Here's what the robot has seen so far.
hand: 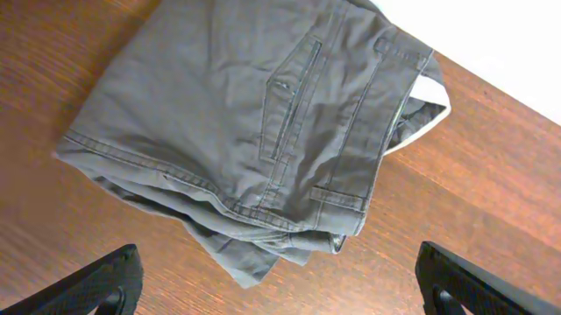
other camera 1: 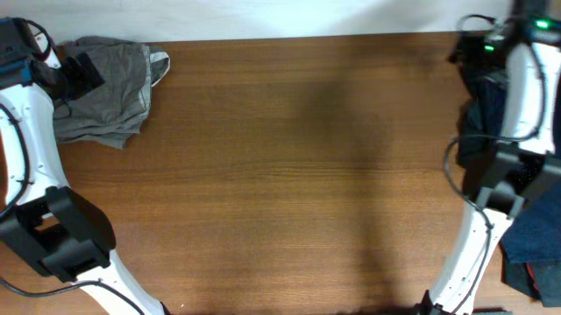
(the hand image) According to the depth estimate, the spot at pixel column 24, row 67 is 10.6 in from the camera.
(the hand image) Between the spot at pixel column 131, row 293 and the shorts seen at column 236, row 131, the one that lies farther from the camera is the shorts seen at column 236, row 131.
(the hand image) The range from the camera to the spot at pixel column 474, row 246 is 12.9 in.
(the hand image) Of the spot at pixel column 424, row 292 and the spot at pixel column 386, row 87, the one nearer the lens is the spot at pixel column 424, row 292.
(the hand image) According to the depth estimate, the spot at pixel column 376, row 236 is 12.2 in from the camera.
